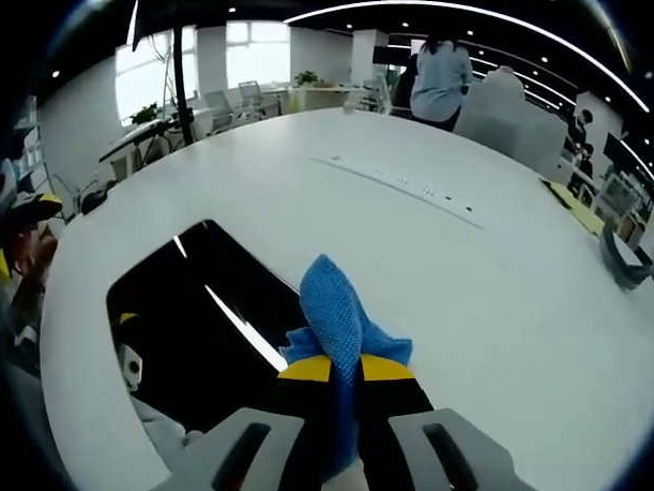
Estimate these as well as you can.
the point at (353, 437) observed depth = 7.6 centimeters
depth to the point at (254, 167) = 35.6 centimeters
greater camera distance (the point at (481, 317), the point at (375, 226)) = the point at (375, 226)
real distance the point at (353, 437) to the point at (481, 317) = 13.6 centimeters
